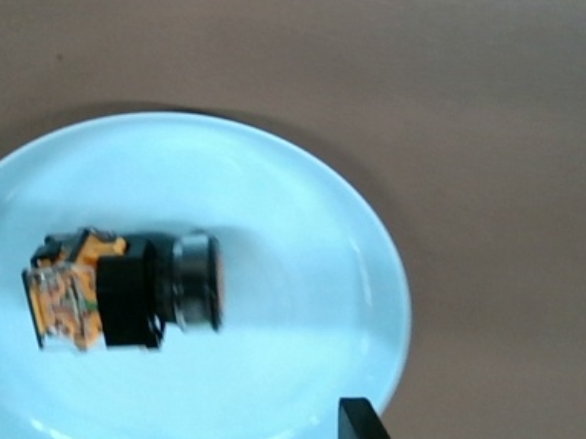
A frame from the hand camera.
Turn this picture through a half turn: is the switch near <121, 289> then on the right or left of it?
right
If the camera swivels sideways, in which direction, right or left, does the switch near <121, 289> get centred before it is lost?
left
